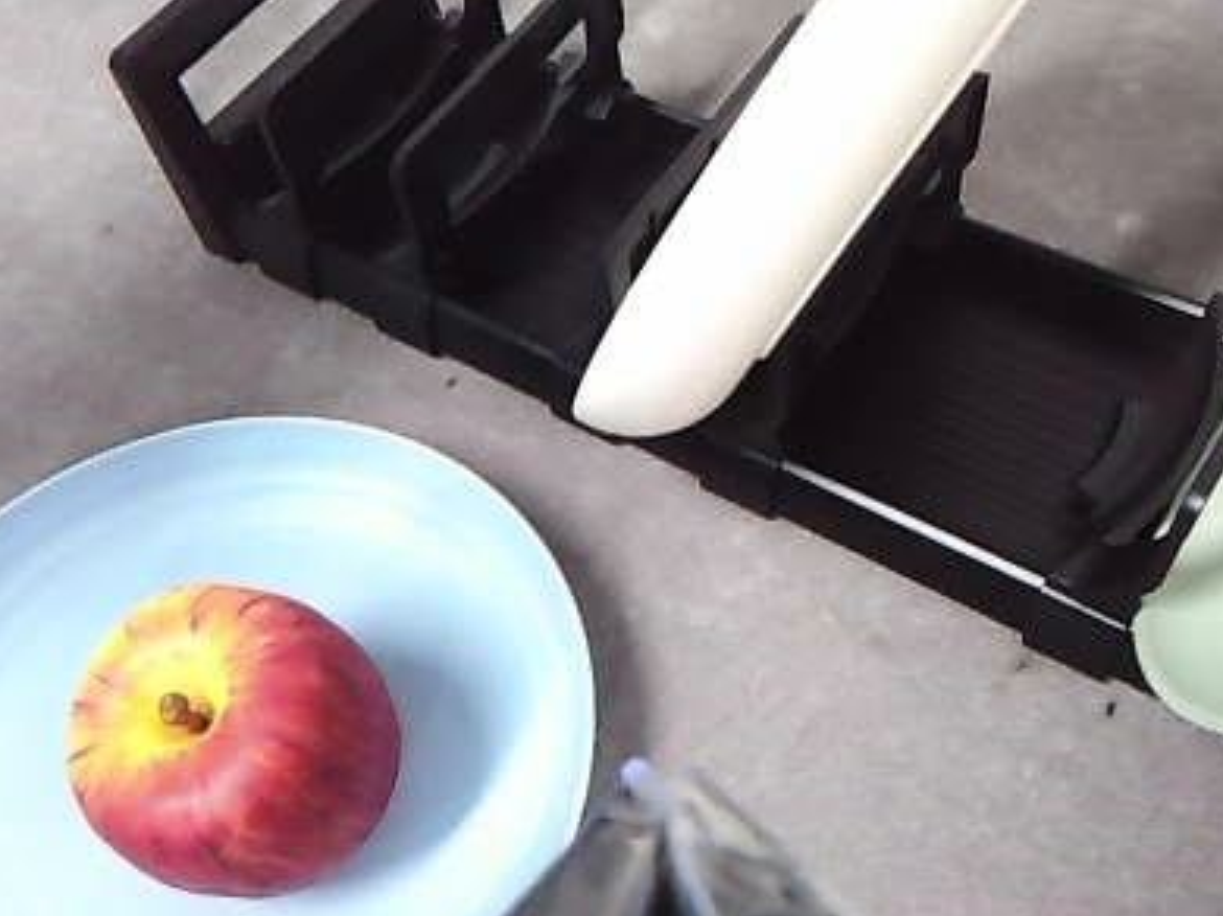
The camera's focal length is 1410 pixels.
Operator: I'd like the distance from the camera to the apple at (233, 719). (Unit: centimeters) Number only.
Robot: 30
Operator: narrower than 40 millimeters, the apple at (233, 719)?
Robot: No.
